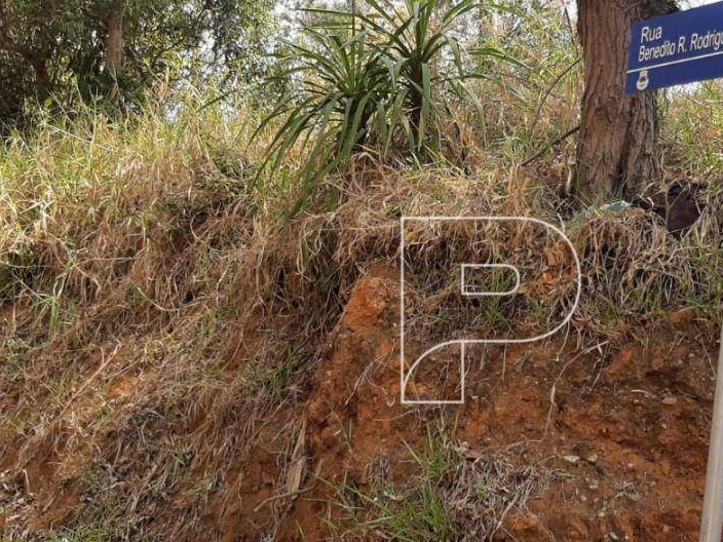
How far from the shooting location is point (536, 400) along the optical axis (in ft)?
11.9

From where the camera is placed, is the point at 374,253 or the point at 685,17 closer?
the point at 685,17

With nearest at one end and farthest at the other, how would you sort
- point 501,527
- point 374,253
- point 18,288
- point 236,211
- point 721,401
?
1. point 721,401
2. point 501,527
3. point 374,253
4. point 236,211
5. point 18,288

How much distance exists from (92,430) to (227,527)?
3.85ft

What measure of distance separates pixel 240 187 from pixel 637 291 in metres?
2.82

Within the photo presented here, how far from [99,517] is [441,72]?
8.91 ft

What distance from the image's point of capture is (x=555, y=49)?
587cm

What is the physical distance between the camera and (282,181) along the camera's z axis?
5.19 m

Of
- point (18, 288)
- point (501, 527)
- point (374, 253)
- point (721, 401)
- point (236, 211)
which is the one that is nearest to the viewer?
point (721, 401)

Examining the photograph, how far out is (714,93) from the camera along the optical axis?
16.6 ft

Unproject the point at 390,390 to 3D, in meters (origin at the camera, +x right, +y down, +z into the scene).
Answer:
(0.12, 0.47, 3.88)

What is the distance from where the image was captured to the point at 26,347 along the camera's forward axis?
20.4 feet

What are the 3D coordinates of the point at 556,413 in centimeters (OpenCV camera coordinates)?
(72, 52, 357)

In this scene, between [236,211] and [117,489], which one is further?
[236,211]

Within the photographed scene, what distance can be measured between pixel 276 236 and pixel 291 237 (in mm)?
127

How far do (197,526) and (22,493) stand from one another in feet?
4.53

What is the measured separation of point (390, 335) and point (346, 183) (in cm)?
99

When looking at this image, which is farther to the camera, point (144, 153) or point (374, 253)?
point (144, 153)

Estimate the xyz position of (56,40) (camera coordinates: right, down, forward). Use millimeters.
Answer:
(-2769, -2115, 9317)

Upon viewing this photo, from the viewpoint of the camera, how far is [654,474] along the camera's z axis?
337cm

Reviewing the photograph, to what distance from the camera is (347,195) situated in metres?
4.66

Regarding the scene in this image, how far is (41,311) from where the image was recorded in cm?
636

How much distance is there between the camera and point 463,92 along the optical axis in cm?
501
